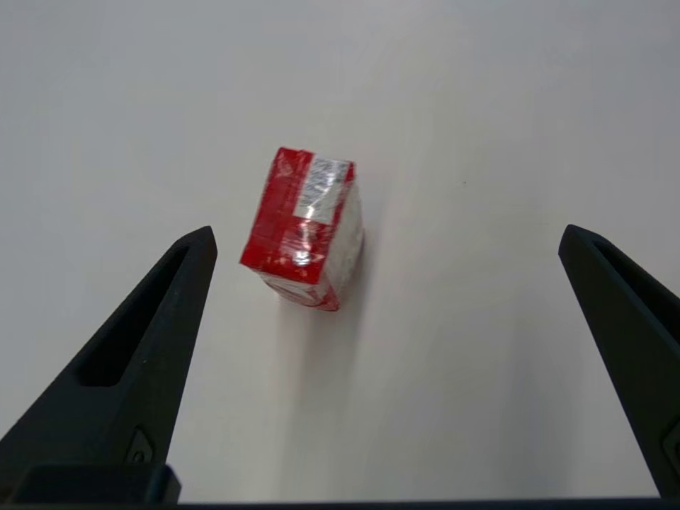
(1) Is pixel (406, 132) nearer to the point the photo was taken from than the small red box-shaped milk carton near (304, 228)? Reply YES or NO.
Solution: NO
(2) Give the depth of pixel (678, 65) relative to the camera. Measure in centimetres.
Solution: It's roughly 25 cm from the lens.
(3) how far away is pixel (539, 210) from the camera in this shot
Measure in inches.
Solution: Estimated at 10 in.
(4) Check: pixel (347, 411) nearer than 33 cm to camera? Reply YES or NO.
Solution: YES
